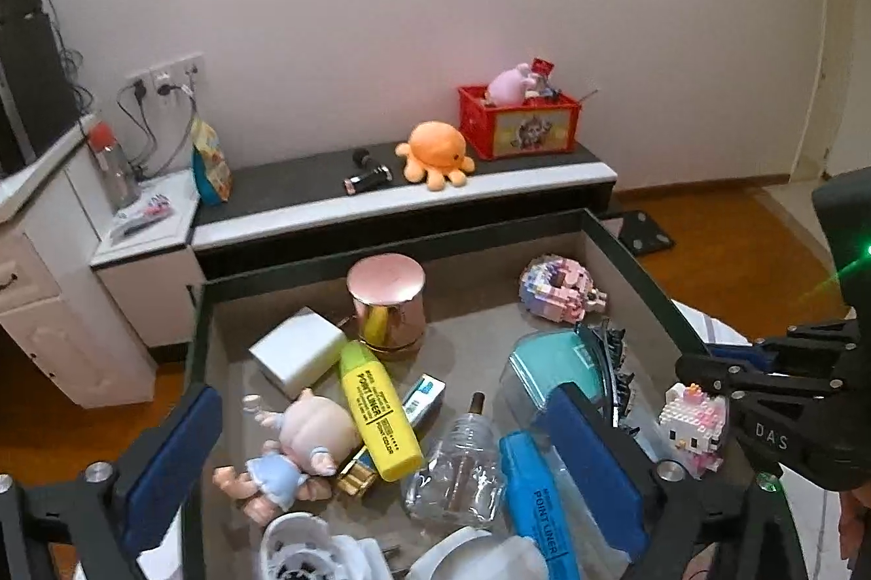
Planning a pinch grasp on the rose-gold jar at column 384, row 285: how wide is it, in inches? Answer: About 1.5 inches.
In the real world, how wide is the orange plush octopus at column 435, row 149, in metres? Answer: About 0.165 metres.
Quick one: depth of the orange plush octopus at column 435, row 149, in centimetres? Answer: About 95.1 centimetres.
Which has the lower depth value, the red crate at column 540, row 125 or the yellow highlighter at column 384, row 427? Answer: The yellow highlighter.
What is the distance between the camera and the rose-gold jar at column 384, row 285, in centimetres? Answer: About 23.3 centimetres.
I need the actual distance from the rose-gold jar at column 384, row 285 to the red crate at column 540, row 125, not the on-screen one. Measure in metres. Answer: About 1.016 metres.
